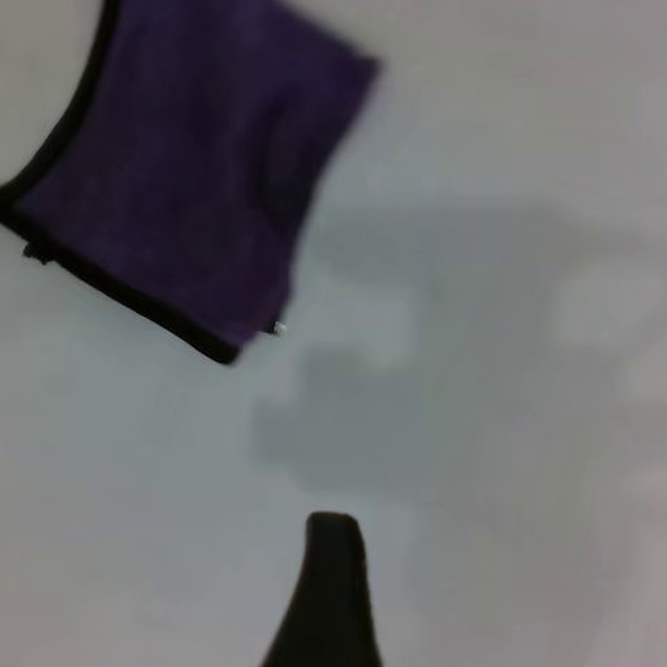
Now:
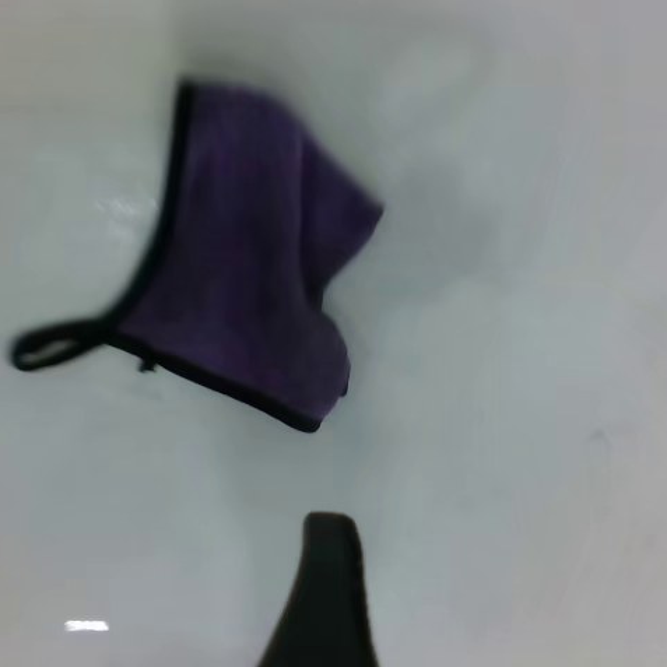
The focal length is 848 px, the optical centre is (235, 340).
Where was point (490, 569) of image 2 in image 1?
out of view
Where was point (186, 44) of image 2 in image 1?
out of view
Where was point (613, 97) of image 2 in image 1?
out of view
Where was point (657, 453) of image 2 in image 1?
out of view
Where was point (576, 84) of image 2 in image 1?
out of view
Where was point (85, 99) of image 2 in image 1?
out of view
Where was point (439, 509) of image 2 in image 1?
[617, 508]
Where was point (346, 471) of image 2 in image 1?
[495, 442]
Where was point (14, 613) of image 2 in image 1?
[73, 574]
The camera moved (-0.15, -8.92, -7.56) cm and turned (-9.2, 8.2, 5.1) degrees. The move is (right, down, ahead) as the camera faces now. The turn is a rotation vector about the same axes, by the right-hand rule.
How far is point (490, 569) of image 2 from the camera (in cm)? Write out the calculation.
Match in image 1: out of view, so can't triangulate
Estimated depth: about 45.1 cm
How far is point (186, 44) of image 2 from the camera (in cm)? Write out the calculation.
Match in image 1: out of view, so can't triangulate
Estimated depth: about 37.0 cm
